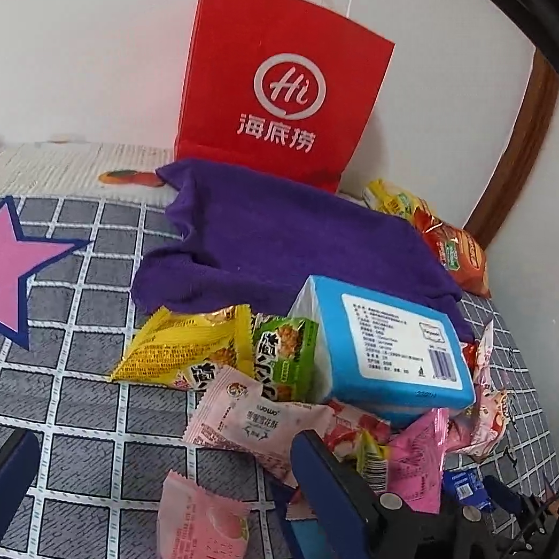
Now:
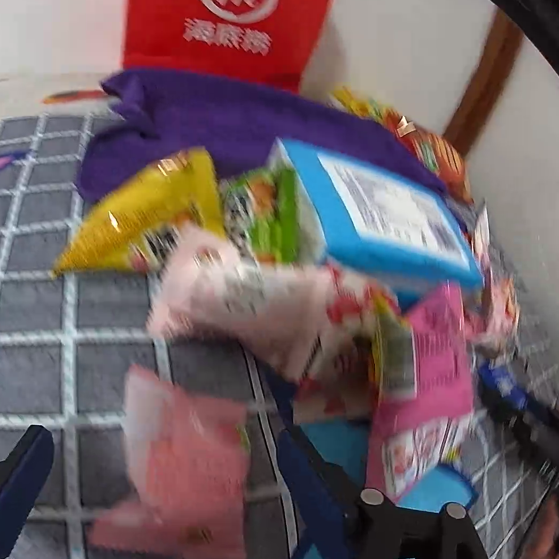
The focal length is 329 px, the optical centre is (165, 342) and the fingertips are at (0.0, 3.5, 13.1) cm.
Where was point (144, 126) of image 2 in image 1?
[195, 249]
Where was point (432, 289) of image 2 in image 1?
[421, 415]
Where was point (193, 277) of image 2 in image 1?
[223, 405]
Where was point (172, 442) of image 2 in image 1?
[192, 526]
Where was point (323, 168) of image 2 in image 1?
[343, 308]
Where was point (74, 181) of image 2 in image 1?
[130, 287]
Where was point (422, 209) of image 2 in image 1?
[427, 335]
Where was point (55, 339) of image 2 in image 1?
[108, 436]
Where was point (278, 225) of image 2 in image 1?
[297, 363]
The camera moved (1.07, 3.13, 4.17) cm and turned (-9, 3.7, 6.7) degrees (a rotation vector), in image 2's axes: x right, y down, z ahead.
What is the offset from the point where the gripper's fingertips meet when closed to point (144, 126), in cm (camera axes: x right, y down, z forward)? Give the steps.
Match in image 1: (195, 249)
Lens distortion: too large to triangulate
Depth by eye ≈ 17.4 cm
Right of the camera ≈ -1.4 cm
Down from the camera ≈ -13.5 cm
From the fingertips = (right, down, depth) - fingertips = (-1.4, -13.5, 17.4) - (0.0, 3.5, 13.1) = (-1.4, -17.0, 4.3) cm
Between the fingers? no
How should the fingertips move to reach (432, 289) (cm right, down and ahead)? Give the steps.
Match in image 1: (421, 415)
Lens distortion: too large to triangulate
Depth by eye ≈ 14.8 cm
Right of the camera ≈ 16.1 cm
Down from the camera ≈ -3.2 cm
From the fingertips = (right, down, depth) - fingertips = (16.1, -3.2, 14.8) - (0.0, 3.5, 13.1) = (16.1, -6.7, 1.7) cm
Between the fingers? no
